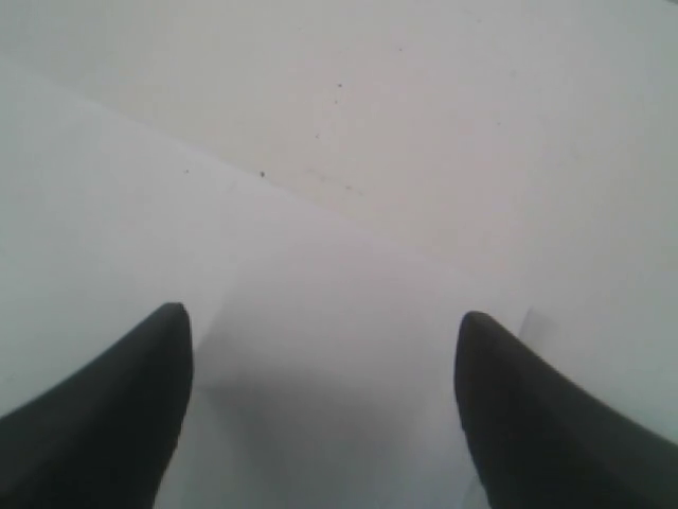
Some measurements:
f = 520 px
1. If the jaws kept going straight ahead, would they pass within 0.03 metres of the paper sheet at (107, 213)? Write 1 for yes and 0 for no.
0
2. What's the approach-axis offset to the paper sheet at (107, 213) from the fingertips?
4.8 centimetres
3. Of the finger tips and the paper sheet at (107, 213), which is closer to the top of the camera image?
the paper sheet at (107, 213)
